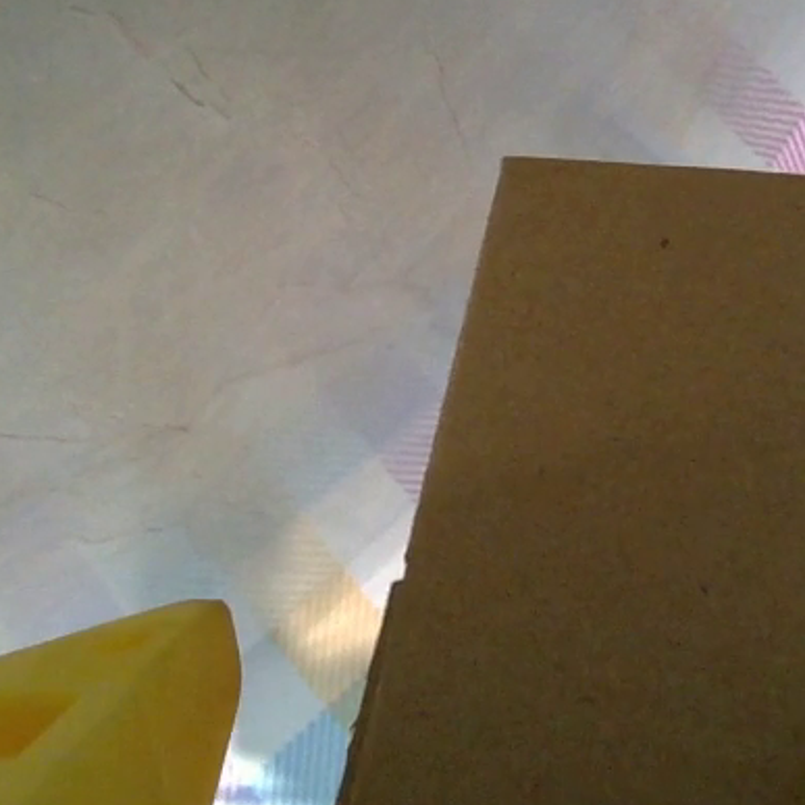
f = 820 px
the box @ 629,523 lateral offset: Right: 11 mm.
